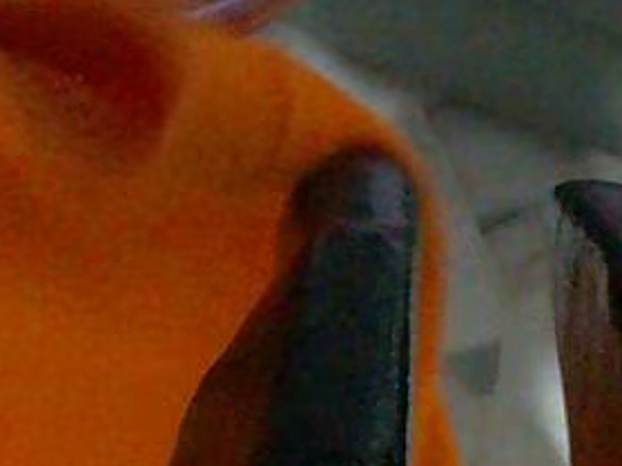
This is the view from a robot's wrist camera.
What's the z-distance of pixel <150, 141> from the camera, in centimeters? -> 9 cm.
Is pixel <1, 45> set back farther from the camera than pixel <500, 177>? -> No.
How much distance separates the camera from pixel <411, 47>, in centimeters? -> 89 cm.
Tell me the distance from the viewpoint to pixel <386, 137>. Give it in centimeters. -> 10 cm.
Is pixel <70, 72> in front of pixel <261, 317>, as seen from the camera? -> No.
